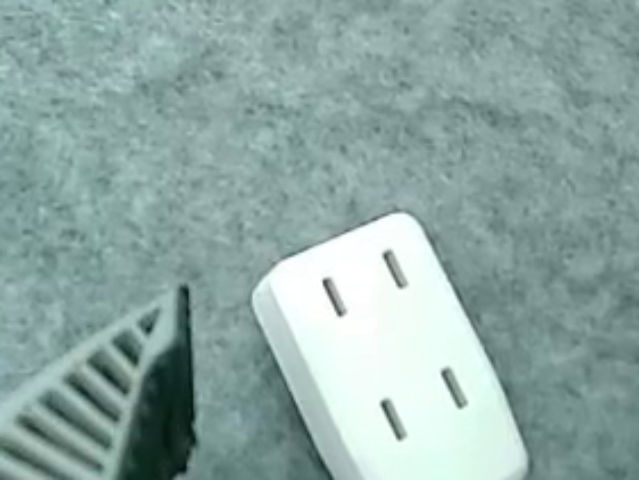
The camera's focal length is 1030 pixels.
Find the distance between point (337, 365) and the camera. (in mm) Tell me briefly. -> The range from the camera to point (337, 365) is 140 mm.
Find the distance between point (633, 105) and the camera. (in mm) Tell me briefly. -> The range from the camera to point (633, 105) is 177 mm.
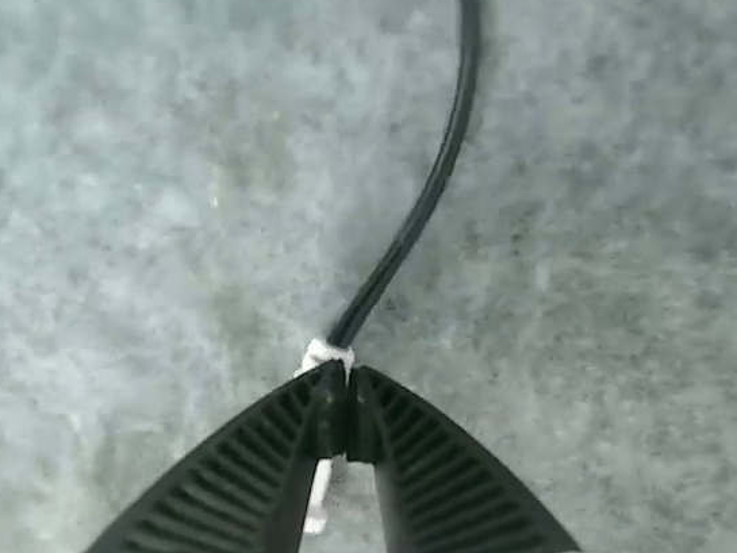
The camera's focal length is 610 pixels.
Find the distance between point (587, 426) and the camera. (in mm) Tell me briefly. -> The range from the camera to point (587, 426) is 135 mm.
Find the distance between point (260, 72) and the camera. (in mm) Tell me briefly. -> The range from the camera to point (260, 72) is 113 mm.
